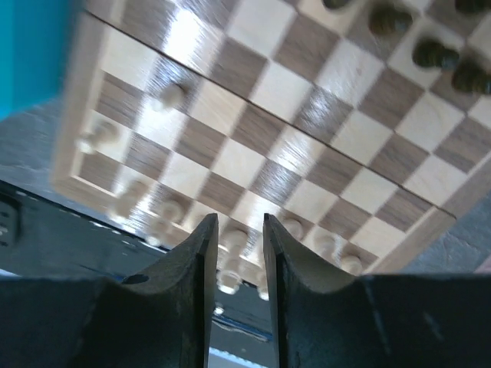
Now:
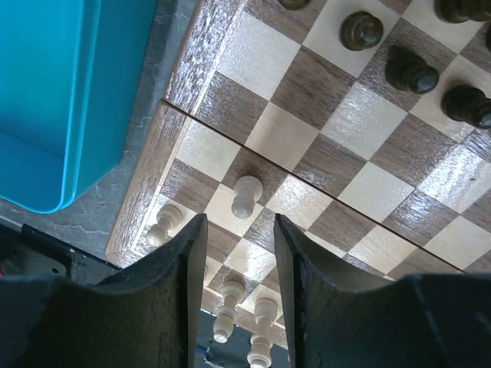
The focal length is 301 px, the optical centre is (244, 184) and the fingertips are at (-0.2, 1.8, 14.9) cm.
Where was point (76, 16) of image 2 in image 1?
out of view
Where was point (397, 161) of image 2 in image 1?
[295, 59]
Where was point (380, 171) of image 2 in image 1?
[279, 68]
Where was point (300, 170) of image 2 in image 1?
[214, 74]
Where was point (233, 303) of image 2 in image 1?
[169, 216]
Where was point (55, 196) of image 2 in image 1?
out of view
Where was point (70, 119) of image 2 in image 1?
out of view
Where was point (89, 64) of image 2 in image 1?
out of view
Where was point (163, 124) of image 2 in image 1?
[87, 36]
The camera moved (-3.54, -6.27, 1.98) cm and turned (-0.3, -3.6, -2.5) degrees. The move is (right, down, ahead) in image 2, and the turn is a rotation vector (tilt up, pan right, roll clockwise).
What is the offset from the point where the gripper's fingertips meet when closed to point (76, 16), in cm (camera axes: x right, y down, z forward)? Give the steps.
In image 1: out of view, so can't triangulate
Depth by eye: about 17.1 cm
Right of the camera: about -9.7 cm
Down from the camera: about -9.7 cm
Offset = (right, down, depth) - fingertips = (-9.7, -9.7, 17.1) - (-0.2, 1.8, 14.9) = (-9.5, -11.5, 2.2) cm
Between the fingers? no
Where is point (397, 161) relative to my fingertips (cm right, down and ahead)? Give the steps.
In image 1: (295, 59)
Lens distortion: small
Corrected for the turn = (295, 59) rotated by (0.3, 3.6, 2.5) degrees = (320, 58)
Disparity in y = 58 - 161 = -103 px
Pixels from centre = 58 - 184 = -126 px
Depth = (focal length * move down - pixels from centre * move ahead) / disparity = (301 * (-6.27) - (-126) * 1.98) / (-103) = (-1887.27 - (-249.48)) / (-103) = -1637.79 / (-103) = 15.9 cm
Right of the camera = (x - centre x) * depth / focal length = (397 - 244) * 15.9 / 301 = 8.1 cm
Down from the camera = (y - centre y) * depth / focal length = (161 - 184) * 15.9 / 301 = -1.2 cm
Offset = (right, down, depth) - fingertips = (8.1, -1.2, 15.9) - (-0.2, 1.8, 14.9) = (8.3, -3.0, 1.0) cm
Between the fingers? no
